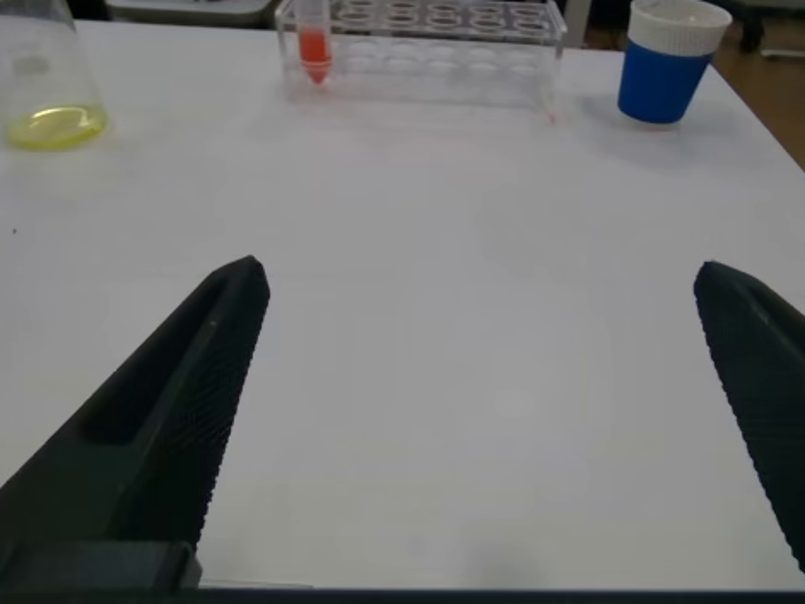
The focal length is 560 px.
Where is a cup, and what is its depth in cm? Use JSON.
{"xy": [677, 28], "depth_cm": 41.8}
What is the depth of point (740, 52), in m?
2.716
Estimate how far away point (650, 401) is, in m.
0.278
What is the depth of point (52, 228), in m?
0.353
